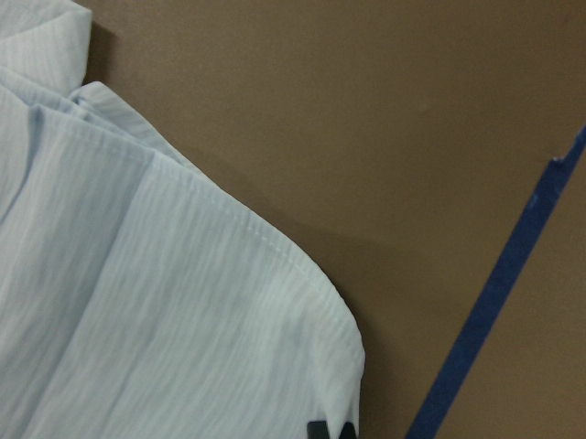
In this picture, how far from the camera is the spot at pixel <110, 226> (centimeters)? Just the number. 18.0
How far away does the spot at pixel <366, 80> sit from the point where this was shot (centimeters)? Just the number. 17.6
Find the distance between the spot at pixel <237, 209> and the spot at pixel <59, 19>. I need it in centimeters. Just the number. 11.5
Distance from camera to the spot at pixel <60, 101>: does it exceed 8 cm? Answer yes or no. yes
Along the viewing direction, how far away is the spot at pixel <17, 133> (centimeters)? Just the number. 18.4
How far away from the viewer does the spot at pixel <237, 209> sit (centimeters)? Just the number. 17.6
